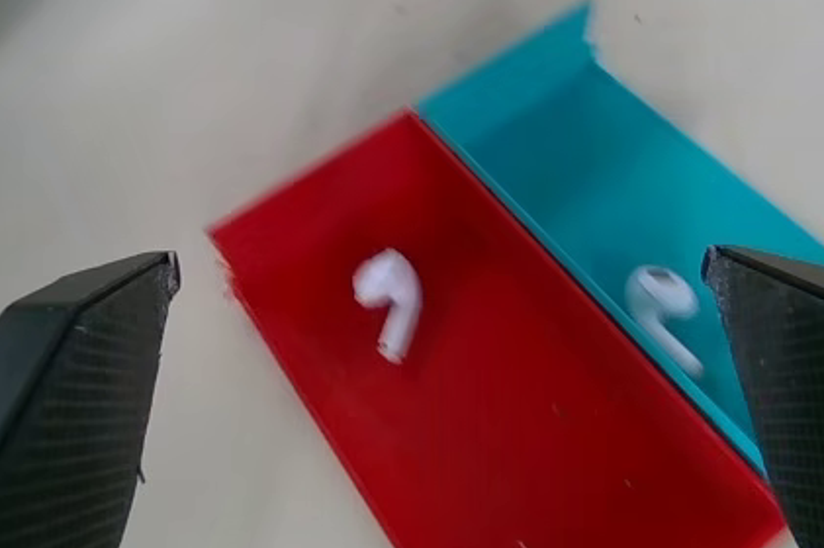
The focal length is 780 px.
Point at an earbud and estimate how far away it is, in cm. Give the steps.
Location: (386, 280)
Edges: (373, 257), (410, 341)
Apparent size = √((410 - 373)² + (341 - 257)²) = 92 px
Real size ≈ 2.7 cm
Distance from the camera = focal length · real size / apparent size = 780 · 2.7 / 92 = 22.9 cm
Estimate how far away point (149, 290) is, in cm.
9.5
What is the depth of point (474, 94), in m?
0.257
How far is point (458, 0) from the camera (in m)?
0.316
